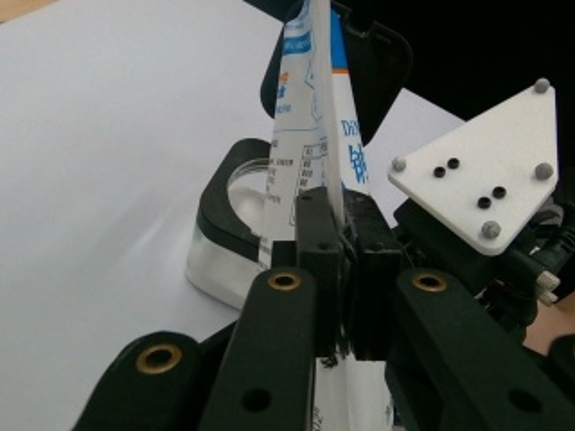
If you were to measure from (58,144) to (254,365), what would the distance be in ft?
0.979

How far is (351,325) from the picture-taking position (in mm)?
84

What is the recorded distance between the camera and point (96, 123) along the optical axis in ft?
1.029

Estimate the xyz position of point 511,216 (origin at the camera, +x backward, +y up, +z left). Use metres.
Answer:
(-0.129, 0.000, -0.075)

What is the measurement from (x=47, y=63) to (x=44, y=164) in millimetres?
115

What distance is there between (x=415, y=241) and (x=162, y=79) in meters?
0.300

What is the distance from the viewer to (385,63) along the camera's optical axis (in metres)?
0.211

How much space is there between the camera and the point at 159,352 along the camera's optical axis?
6.0 cm

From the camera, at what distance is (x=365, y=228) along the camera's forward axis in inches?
3.44

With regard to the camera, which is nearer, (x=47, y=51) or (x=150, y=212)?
(x=150, y=212)

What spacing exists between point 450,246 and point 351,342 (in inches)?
3.21

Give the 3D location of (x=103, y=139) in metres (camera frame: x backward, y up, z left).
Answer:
(-0.306, 0.060, 0.144)

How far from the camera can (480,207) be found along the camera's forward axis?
0.134m

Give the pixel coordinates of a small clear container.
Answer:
(227, 243)

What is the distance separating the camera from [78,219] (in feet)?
0.857

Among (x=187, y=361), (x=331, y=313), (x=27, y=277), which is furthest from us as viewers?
(x=27, y=277)

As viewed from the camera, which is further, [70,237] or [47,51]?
[47,51]

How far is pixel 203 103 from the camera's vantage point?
365 millimetres
